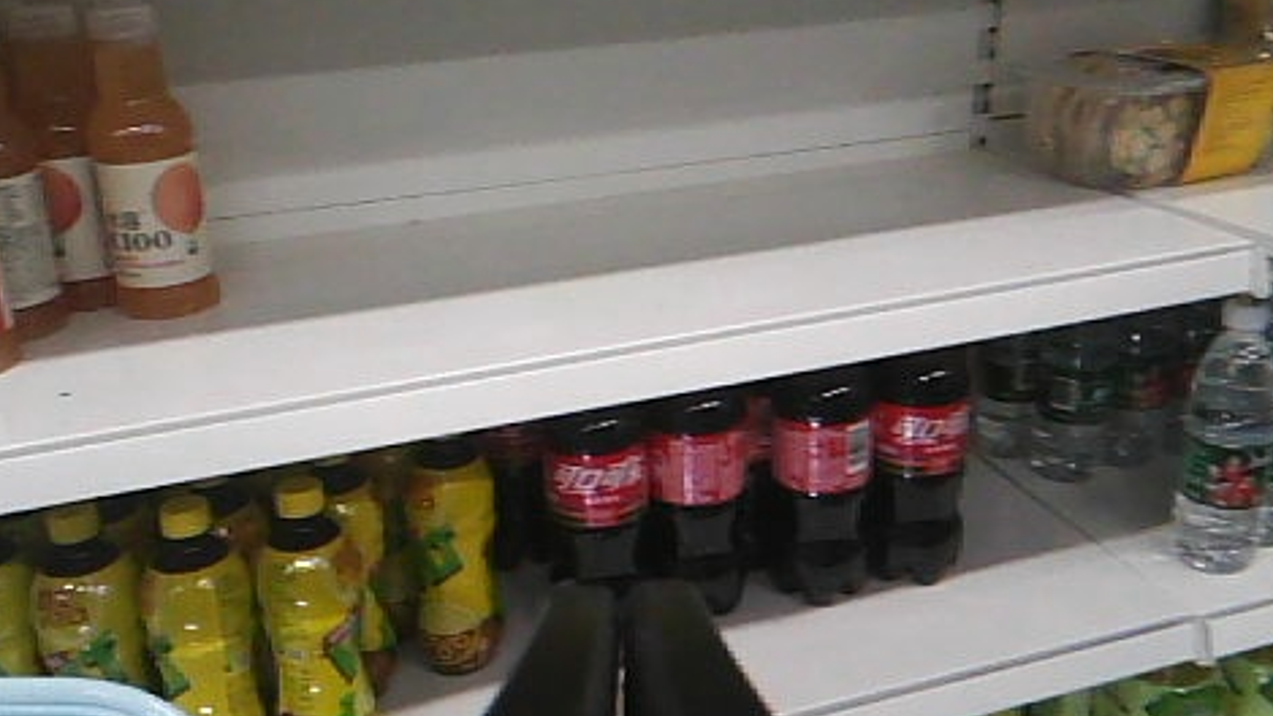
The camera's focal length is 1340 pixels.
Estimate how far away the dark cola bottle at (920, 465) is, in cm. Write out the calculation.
Actual size ≈ 6.8 cm
Endpoints: (874, 463), (961, 467)
Size in pixels = sqrt((961 - 874)^2 + (467 - 463)^2) = 87 px
Depth = focal length * actual size / size in pixels = 1340 * 6.8 / 87 = 104.7 cm
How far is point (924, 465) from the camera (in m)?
1.036
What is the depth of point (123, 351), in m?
0.828
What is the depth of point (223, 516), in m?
0.852
